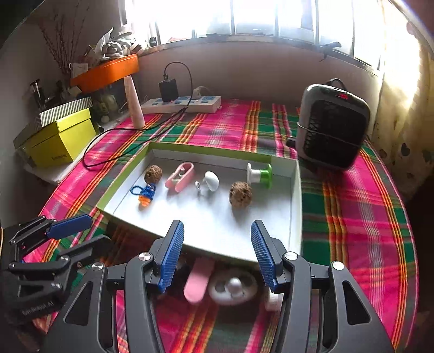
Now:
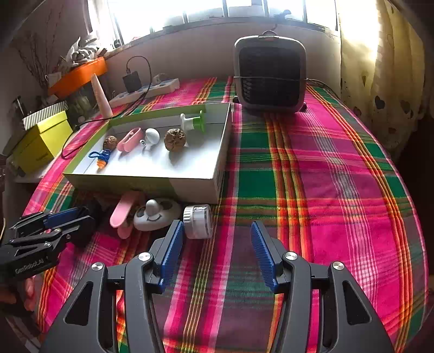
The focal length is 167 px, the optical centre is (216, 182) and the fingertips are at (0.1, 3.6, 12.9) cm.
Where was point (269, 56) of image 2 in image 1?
[340, 115]
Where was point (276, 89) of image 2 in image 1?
[336, 149]
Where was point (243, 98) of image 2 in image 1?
[302, 149]
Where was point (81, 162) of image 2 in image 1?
[117, 192]
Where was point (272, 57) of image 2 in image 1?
[342, 118]
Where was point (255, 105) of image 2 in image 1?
[311, 159]
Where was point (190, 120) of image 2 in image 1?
[257, 174]
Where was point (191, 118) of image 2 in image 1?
[258, 171]
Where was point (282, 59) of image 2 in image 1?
[350, 121]
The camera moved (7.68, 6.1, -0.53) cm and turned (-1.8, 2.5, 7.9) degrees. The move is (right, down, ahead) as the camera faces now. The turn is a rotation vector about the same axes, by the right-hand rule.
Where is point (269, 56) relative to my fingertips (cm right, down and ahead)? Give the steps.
Match in image 1: (340, 115)
Lens distortion: too large to triangulate
Depth ≈ 18.2 cm
Right of the camera ≈ 7.8 cm
Down from the camera ≈ -18.2 cm
From the fingertips = (right, down, depth) − fingertips = (7.8, -18.2, 18.2) − (0.1, 3.6, 12.9) = (7.7, -21.8, 5.3) cm
Between the fingers? no
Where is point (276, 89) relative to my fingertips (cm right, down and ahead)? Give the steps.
Match in image 1: (336, 149)
Lens distortion: too large to triangulate
Depth ≈ 21.6 cm
Right of the camera ≈ 9.3 cm
Down from the camera ≈ -14.3 cm
From the fingertips = (right, down, depth) − fingertips = (9.3, -14.3, 21.6) − (0.1, 3.6, 12.9) = (9.2, -17.9, 8.7) cm
Between the fingers? no
